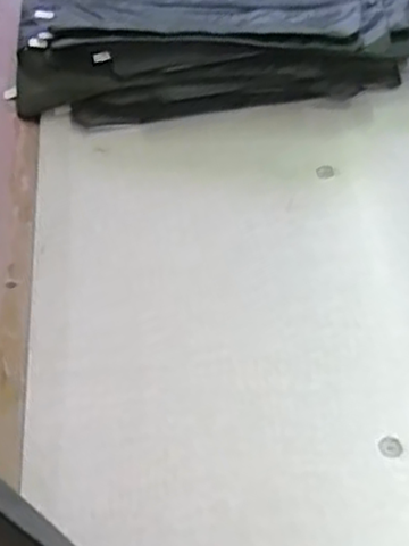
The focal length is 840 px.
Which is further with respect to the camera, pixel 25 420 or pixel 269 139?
pixel 269 139

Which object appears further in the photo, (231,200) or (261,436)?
(231,200)

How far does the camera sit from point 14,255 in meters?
0.628

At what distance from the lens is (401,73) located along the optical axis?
0.764m

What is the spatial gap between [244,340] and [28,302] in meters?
0.159

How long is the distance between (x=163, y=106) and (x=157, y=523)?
35.8 centimetres

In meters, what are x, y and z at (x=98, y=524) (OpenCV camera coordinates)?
(-0.065, 0.152, 0.515)

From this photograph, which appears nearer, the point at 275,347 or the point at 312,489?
the point at 312,489

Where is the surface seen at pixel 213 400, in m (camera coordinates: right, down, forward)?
(0.005, 0.084, 0.562)

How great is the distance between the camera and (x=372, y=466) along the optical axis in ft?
1.783

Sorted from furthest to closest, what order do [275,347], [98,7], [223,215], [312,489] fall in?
[98,7], [223,215], [275,347], [312,489]

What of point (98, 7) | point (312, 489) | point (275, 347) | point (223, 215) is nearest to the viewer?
point (312, 489)

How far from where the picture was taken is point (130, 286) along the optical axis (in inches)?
24.13

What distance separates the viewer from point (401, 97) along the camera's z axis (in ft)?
2.478

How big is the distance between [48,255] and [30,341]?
78 mm

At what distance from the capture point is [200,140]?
71.1cm

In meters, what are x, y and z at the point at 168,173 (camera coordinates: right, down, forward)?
(-0.030, -0.082, 0.689)

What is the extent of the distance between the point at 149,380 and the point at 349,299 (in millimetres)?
157

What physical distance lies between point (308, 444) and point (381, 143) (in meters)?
0.290

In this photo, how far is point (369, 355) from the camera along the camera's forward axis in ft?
1.937

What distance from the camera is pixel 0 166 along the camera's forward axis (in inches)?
26.93

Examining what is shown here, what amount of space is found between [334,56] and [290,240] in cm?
17.7

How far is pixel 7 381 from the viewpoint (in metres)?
0.570
